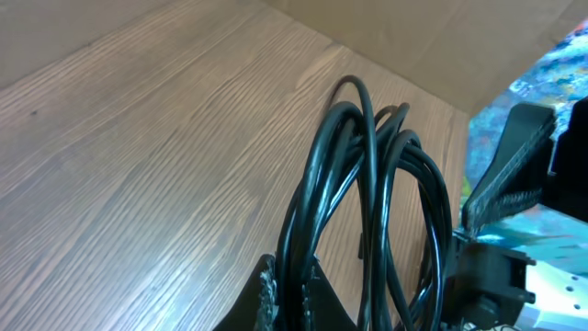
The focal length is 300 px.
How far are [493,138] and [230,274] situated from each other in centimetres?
80.8

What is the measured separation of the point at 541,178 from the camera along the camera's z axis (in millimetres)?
175

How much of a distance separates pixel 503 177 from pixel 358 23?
2.364ft

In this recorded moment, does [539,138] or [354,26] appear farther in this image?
[354,26]

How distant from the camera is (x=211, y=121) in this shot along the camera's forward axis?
1.825 ft

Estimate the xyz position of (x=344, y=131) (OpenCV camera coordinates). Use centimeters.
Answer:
(1.8, -1.3, 11.2)

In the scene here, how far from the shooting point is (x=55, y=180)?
16.66 inches

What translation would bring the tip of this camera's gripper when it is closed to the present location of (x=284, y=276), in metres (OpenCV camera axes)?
(-0.002, 0.001, -0.002)

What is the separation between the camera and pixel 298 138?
1.939 ft

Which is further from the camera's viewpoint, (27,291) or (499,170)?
(27,291)

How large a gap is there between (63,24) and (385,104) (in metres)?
0.666

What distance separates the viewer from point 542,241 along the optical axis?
100.8 cm

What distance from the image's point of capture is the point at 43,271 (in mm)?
362

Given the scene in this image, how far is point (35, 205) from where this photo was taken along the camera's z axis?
1.310ft

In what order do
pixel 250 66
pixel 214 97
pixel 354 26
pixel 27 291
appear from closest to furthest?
pixel 27 291, pixel 214 97, pixel 250 66, pixel 354 26

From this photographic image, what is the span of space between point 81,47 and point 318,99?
48.1cm

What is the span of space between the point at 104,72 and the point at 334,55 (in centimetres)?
52.7

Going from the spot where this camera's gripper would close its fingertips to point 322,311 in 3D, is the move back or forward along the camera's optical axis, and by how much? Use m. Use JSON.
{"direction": "back", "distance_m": 0.033}

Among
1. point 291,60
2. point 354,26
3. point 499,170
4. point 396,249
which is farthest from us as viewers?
point 354,26

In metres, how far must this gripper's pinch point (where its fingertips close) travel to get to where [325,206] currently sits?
0.024

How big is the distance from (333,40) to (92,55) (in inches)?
22.41

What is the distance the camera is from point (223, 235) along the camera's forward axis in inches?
17.60

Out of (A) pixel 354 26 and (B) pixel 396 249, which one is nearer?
(B) pixel 396 249

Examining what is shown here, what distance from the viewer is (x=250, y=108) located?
60.0 cm

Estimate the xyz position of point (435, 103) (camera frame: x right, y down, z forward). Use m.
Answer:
(0.370, -0.165, 0.786)

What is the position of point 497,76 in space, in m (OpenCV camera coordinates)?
(0.488, -0.215, 0.713)

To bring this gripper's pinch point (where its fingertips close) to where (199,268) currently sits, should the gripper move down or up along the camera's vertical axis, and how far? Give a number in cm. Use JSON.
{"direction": "down", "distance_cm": 10.9}
